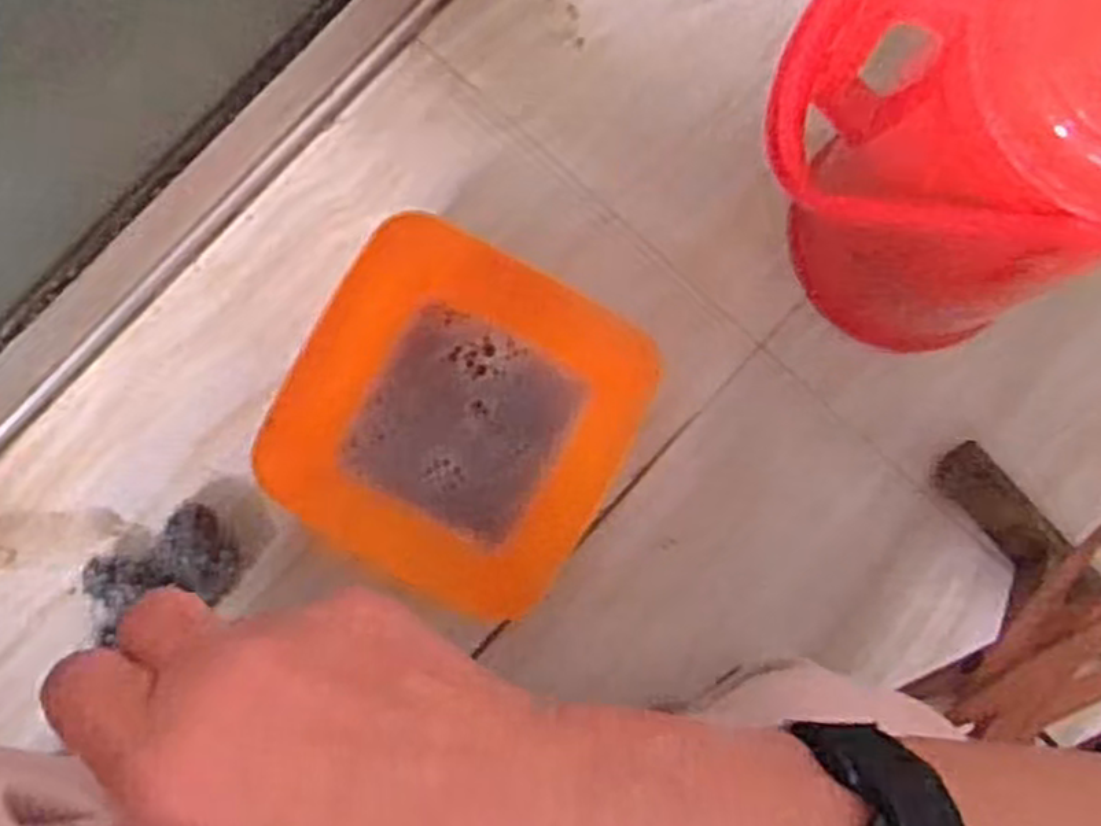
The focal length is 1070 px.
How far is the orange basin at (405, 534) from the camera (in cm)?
67.2
